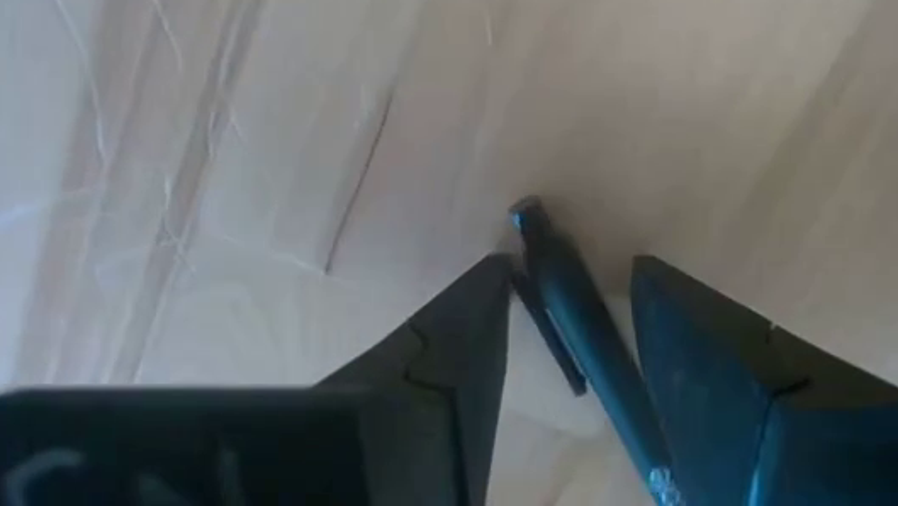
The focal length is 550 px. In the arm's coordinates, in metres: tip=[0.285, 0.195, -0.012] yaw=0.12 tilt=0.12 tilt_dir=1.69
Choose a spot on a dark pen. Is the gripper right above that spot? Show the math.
Dark pen: pixel (549, 262)
Going straight down, the gripper lands at: (574, 293)
Offset right in the picture ~ -0.006 m
Offset up in the picture ~ 0.011 m
Picture right, in the arm's axes = (cos(yaw), sin(yaw)) = (cos(0.12), sin(0.12)) = (0.993, 0.120)
Picture up, in the arm's axes = (-sin(yaw), cos(yaw)) = (-0.120, 0.993)
Move = offset right * picture right + offset up * picture up = -0.006 * (0.993, 0.120) + 0.011 * (-0.120, 0.993) = (-0.007, 0.010) m
Target = tip + move = (0.285, 0.195) + (-0.007, 0.010) = (0.278, 0.205) m
Distance to move = sqrt((-0.007)**2 + 0.010**2) = 0.012 m
Lined up (within 0.02 m)? 0.012 < 0.02, so yes
